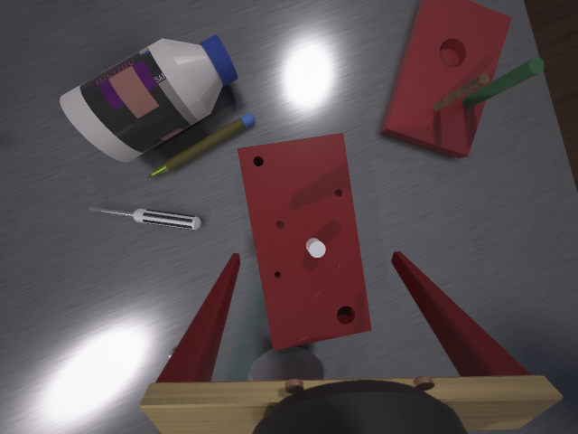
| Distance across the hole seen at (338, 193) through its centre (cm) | 0.6 cm |
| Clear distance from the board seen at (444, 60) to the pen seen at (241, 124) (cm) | 11.9 cm |
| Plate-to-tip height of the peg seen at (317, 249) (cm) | 1.6 cm |
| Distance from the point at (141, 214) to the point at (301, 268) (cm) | 14.3 cm |
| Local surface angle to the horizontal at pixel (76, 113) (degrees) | 3° |
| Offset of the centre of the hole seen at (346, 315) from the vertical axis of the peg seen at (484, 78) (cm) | 20.1 cm |
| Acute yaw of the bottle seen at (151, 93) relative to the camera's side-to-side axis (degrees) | 31° |
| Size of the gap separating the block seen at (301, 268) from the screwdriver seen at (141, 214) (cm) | 4.6 cm |
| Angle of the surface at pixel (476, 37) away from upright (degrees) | 90° |
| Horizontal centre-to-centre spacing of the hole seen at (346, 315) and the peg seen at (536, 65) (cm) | 22.1 cm |
